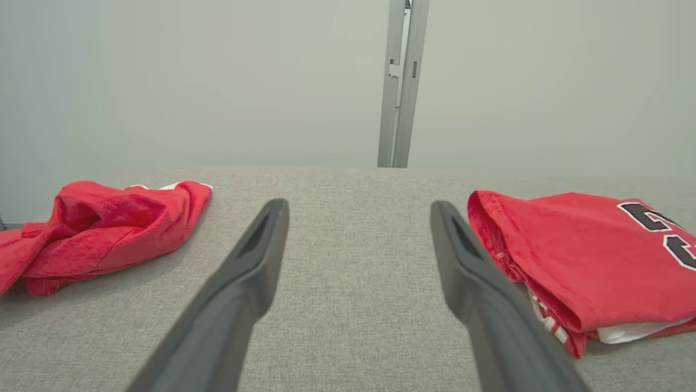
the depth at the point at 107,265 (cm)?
Roughly 28.6 cm
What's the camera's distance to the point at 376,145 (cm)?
Roughly 87.7 cm
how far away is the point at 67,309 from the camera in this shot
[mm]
Roughly 279 mm
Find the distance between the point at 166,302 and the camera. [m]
Roughly 0.287 m
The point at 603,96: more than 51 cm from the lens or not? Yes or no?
Yes
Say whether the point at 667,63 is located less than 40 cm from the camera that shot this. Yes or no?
No
